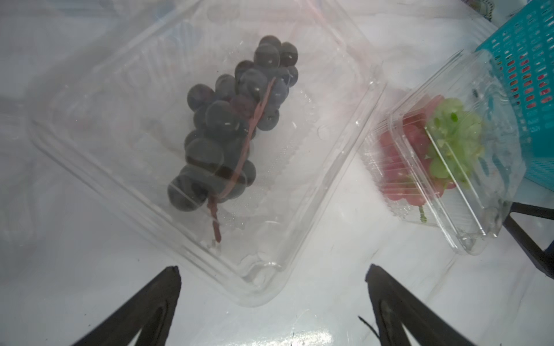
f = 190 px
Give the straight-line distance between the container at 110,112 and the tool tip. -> 147 mm
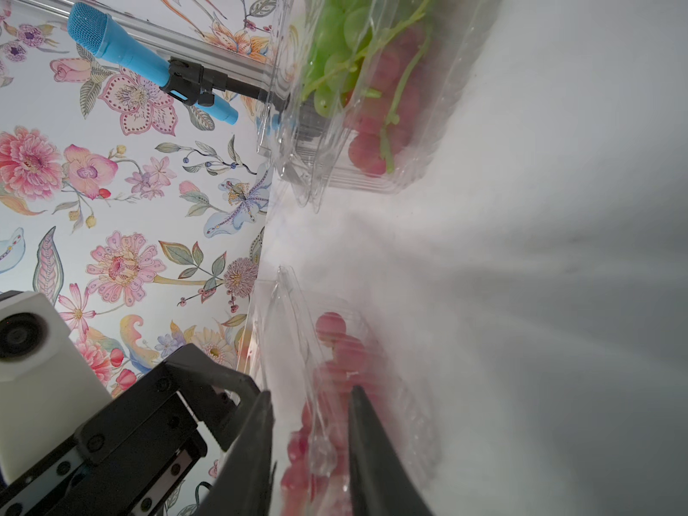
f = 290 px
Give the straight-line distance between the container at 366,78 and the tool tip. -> 125 mm
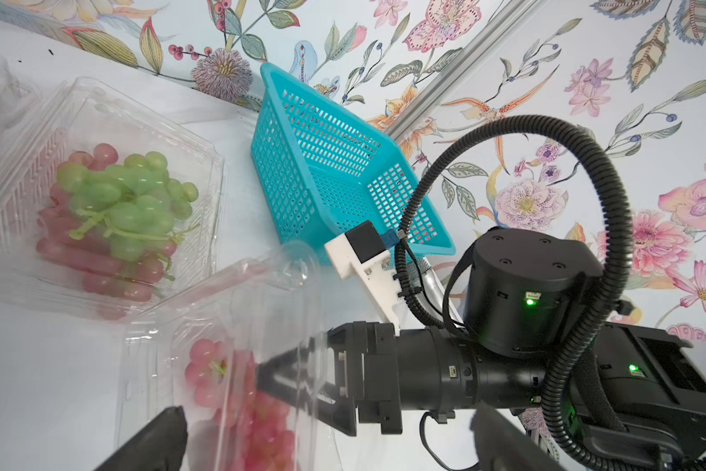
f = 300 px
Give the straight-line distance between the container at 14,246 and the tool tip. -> 251 mm
